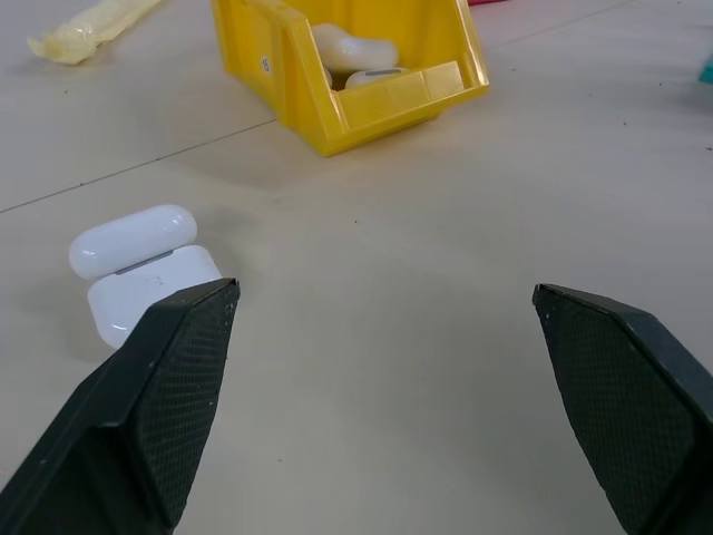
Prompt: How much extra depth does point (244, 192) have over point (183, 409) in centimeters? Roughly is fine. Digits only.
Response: 16

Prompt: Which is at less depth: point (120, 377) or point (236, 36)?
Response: point (120, 377)

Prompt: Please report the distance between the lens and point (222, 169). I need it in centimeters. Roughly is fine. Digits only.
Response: 25

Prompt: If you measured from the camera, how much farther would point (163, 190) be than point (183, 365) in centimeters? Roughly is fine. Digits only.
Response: 16

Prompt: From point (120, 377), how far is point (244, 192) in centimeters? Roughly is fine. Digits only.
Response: 18

